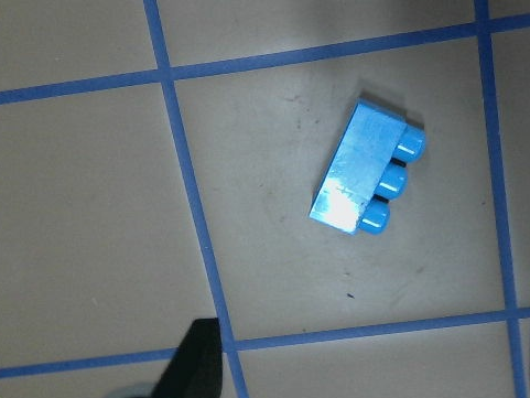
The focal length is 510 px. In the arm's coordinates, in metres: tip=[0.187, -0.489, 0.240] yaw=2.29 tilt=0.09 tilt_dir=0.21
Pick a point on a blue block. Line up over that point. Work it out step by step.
Blue block: at (377, 136)
Spot straight below the gripper: (371, 167)
Offset right in the image ≈ 0.004 m
Offset up in the image ≈ 0.023 m
Image right, in the arm's axes = (cos(yaw), sin(yaw)) = (cos(2.29), sin(2.29)) = (-0.659, 0.752)
Image up, in the arm's axes = (-sin(yaw), cos(yaw)) = (-0.752, -0.659)
Move = offset right × image right + offset up × image up = 0.004 × (-0.659, 0.752) + 0.023 × (-0.752, -0.659) = (-0.020, -0.012) m
Goal = tip + move = (0.187, -0.489) + (-0.020, -0.012) = (0.167, -0.501) m
Distance to move = √((-0.020)² + (-0.012)²) = 0.023 m
Lined up before the move (within 0.02 m)? 0.023 ≥ 0.02, so no
